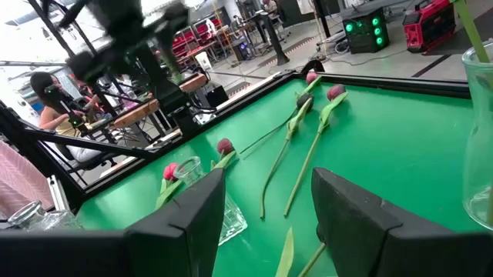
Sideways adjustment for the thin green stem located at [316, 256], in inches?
2.4 to the right
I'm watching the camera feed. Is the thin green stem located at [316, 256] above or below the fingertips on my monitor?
below
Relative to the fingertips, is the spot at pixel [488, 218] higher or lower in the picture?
lower
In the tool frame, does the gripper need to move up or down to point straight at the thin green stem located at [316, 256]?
down
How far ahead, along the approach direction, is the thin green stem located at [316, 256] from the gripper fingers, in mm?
94
